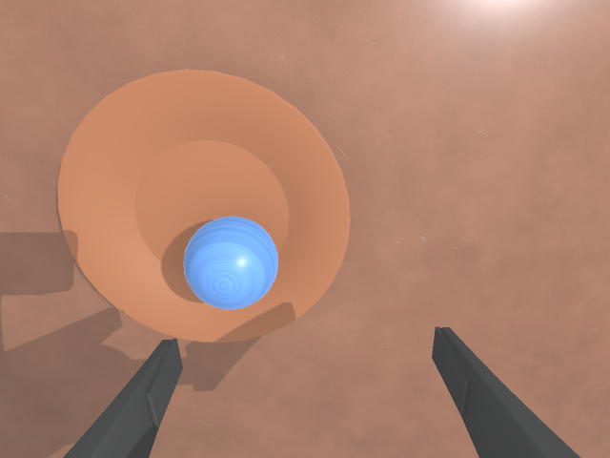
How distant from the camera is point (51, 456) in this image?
32.0 centimetres

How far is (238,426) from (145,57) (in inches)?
11.66

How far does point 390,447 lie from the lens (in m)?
0.330

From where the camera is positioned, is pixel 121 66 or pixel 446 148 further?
pixel 446 148

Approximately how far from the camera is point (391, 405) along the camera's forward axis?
1.018 ft

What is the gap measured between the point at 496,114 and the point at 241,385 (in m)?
0.278

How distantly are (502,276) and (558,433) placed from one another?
0.189 meters

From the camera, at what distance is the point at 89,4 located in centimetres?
19.5

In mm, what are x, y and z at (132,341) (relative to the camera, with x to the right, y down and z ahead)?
(-135, 88, 277)

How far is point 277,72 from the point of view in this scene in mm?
211

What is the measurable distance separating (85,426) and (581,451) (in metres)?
0.460

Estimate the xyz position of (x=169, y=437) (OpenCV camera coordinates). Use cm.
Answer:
(-12.1, 18.6, 31.6)

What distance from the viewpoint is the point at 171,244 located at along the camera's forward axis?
0.802 ft

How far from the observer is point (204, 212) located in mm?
237

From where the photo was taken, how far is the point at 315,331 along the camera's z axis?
27.9cm

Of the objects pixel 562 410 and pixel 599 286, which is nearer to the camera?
pixel 599 286

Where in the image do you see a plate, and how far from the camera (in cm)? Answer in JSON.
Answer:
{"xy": [190, 178], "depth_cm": 22.8}

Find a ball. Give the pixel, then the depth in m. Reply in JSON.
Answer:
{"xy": [231, 262], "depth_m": 0.190}

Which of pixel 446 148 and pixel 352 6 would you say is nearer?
pixel 352 6
